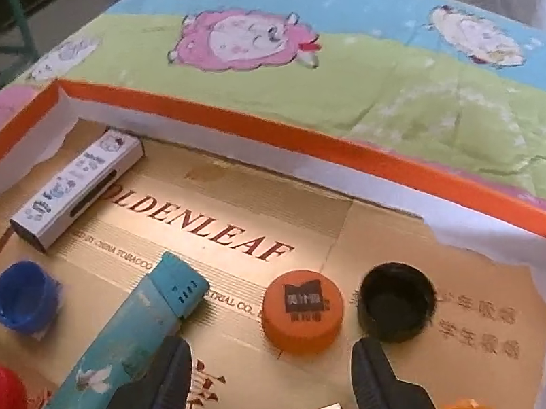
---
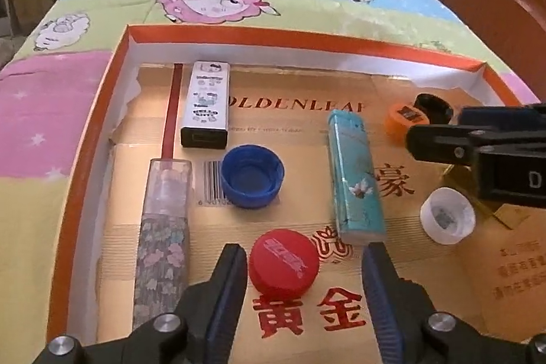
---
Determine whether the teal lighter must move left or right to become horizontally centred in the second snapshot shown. left
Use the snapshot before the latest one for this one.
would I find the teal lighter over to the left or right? left
